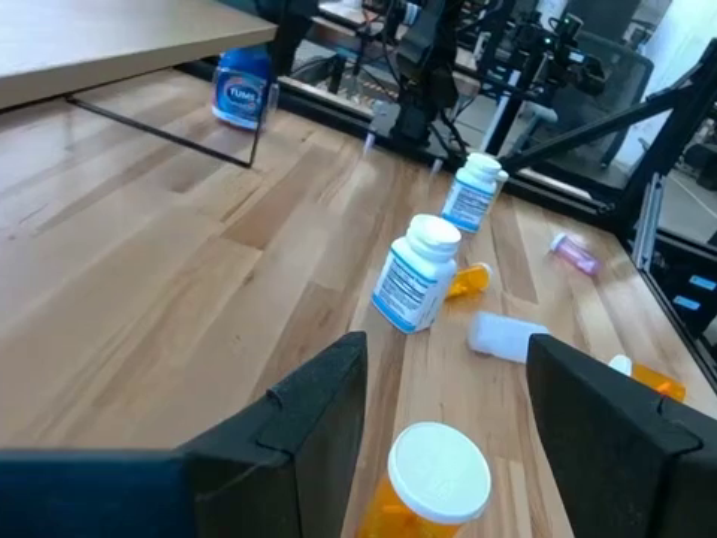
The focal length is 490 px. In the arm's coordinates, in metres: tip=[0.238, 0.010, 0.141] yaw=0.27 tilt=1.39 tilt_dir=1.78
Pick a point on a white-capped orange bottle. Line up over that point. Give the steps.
White-capped orange bottle: at (432, 478)
Where the gripper would land: below the picture
Gap right in the picture ≈ 0.032 m
Gap up in the picture ≈ 0.043 m
Picture right, in the arm's axes = (cos(yaw), sin(yaw)) = (cos(0.27), sin(0.27)) = (0.964, 0.267)
Picture up, in the arm's axes = (-sin(yaw), cos(yaw)) = (-0.267, 0.964)
Move = gap right × picture right + gap up × picture up = 0.032 × (0.964, 0.267) + 0.043 × (-0.267, 0.964) = (0.019, 0.050) m
New position = tip + move = (0.238, 0.010) + (0.019, 0.050) = (0.257, 0.060) m
Length of the move = √(0.019² + 0.050²) = 0.053 m
Lined up before the move (within 0.02 m)? 0.053 ≥ 0.02, so no
